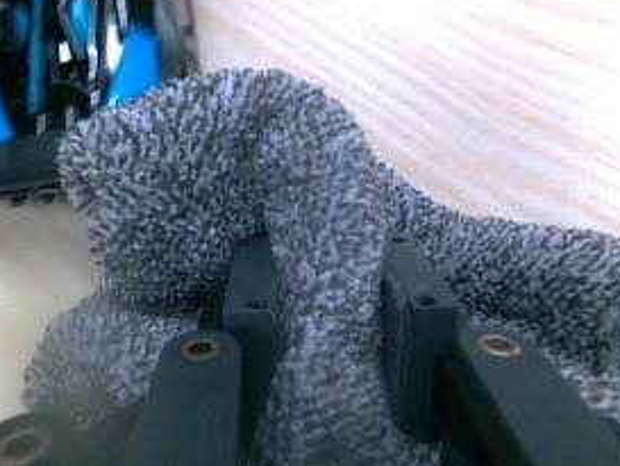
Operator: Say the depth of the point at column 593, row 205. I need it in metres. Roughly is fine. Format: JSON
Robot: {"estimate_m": 0.13}
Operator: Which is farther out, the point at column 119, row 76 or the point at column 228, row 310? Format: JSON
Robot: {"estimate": "point at column 119, row 76"}
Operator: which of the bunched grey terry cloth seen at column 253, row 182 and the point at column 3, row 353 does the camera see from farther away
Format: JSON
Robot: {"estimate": "point at column 3, row 353"}
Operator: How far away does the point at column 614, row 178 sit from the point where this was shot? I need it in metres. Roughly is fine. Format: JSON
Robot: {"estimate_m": 0.14}
